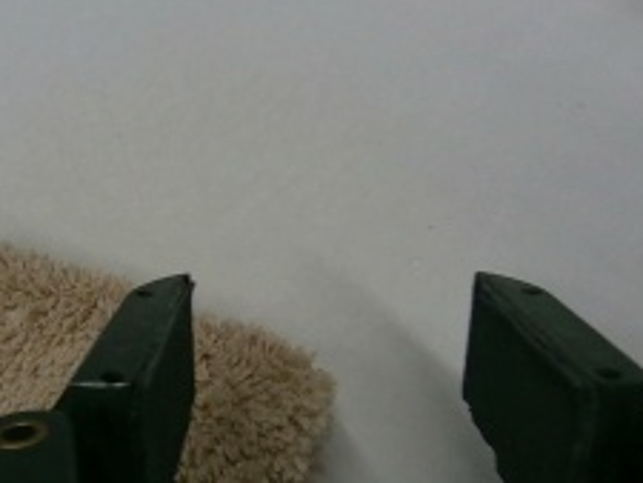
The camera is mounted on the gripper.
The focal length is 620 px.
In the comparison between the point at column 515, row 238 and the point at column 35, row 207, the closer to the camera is the point at column 515, row 238.
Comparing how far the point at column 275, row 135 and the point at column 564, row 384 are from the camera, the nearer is the point at column 564, row 384.
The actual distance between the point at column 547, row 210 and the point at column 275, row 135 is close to 7.4 centimeters.
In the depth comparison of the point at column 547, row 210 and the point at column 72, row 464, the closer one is the point at column 72, row 464.
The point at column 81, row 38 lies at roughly 21.5 centimeters from the camera.
